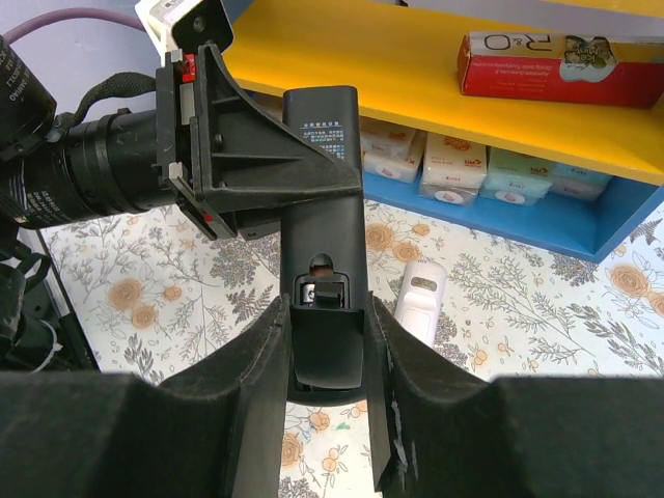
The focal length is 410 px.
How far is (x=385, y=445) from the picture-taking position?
7.9 centimetres

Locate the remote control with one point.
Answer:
(324, 198)

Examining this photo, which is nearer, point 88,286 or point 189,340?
point 189,340

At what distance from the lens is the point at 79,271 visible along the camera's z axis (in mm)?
487

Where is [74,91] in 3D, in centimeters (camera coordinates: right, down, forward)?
(-35.1, -22.0, 54.8)

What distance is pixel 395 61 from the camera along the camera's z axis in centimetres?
44.6

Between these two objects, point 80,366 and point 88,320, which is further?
point 88,320

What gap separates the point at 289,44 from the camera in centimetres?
47.0

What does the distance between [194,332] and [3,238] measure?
0.744 ft

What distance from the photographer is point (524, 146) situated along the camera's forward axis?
1.241ft

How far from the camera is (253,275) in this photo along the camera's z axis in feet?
1.557

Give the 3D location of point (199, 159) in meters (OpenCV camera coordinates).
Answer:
(-0.067, -0.048, 0.206)

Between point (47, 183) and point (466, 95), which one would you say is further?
point (466, 95)

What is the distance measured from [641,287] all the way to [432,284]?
0.238 meters

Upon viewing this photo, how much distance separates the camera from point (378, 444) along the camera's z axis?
0.295 ft

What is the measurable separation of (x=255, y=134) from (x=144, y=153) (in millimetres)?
61

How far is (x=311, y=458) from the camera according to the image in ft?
1.217

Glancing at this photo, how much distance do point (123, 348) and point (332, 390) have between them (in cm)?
33.7
